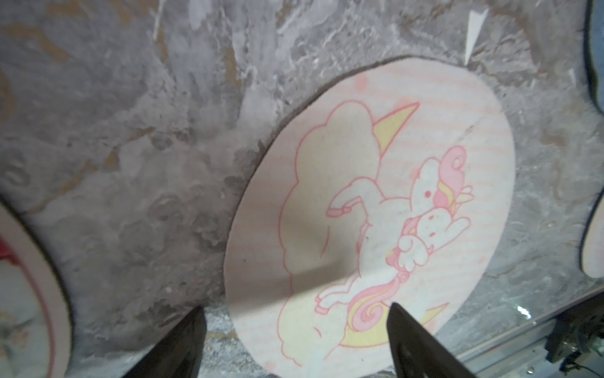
The camera is separated from the surface at (360, 251) by 11.0 cm.
Judging by eye, the surface at (528, 231) is 15.3 cm from the camera.
In this image, the depth of the surface at (77, 175) is roughly 6.5 cm.
Comparing the surface at (303, 240) with the surface at (75, 117), the object at greater depth is the surface at (303, 240).
The distance between the lens and the surface at (316, 23) is 7.1 cm.
Measured from the camera, the surface at (509, 69) is 10.1 cm away.
